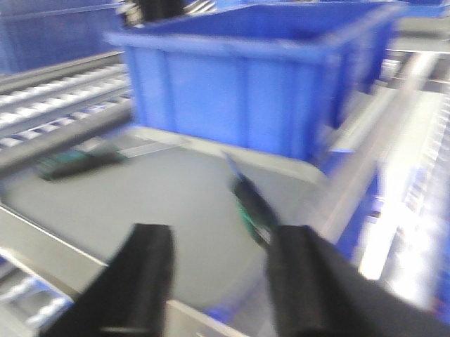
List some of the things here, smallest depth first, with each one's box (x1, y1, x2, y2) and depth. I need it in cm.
green screwdriver: [224, 153, 280, 248]; 32.8 cm
blue plastic bin: [108, 3, 404, 160]; 41.8 cm
green screwdriver: [36, 138, 186, 180]; 46.9 cm
blue plastic bin: [0, 4, 120, 74]; 101.7 cm

